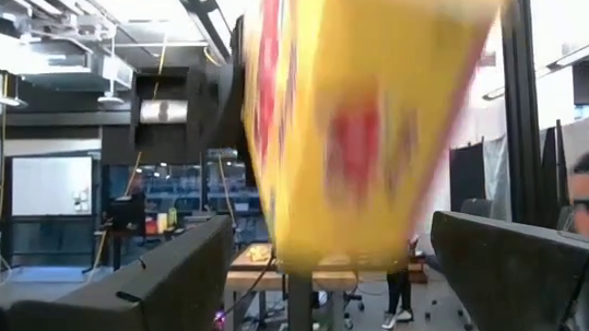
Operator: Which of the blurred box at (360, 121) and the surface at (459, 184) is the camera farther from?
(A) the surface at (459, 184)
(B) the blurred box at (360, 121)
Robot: (A)
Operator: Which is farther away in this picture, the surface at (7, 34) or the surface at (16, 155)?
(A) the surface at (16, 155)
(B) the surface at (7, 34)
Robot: (A)
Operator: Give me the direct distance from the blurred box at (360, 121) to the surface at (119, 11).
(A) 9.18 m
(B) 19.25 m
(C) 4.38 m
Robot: (C)
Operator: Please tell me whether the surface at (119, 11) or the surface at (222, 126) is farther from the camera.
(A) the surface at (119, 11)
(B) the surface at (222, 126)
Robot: (A)
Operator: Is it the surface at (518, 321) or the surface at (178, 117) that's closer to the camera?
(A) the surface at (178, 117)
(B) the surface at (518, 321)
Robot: (B)
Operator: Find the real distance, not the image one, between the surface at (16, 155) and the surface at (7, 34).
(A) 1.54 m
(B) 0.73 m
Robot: (A)
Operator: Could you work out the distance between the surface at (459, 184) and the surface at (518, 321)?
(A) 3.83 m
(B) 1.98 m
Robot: (A)
